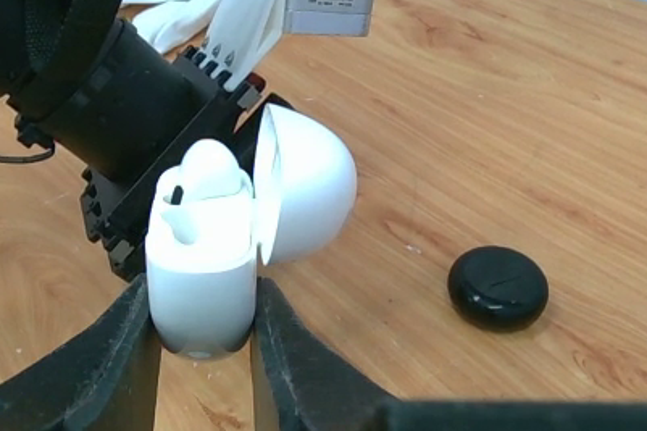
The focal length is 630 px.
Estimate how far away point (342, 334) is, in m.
0.330
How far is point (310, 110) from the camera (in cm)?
47.3
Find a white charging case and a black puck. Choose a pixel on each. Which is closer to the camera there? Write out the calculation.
White charging case: at (279, 215), depth ≈ 10.4 cm
Black puck: at (499, 288), depth ≈ 31.6 cm
Comparison: 10.4 < 31.6
Closer: white charging case
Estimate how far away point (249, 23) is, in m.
0.254
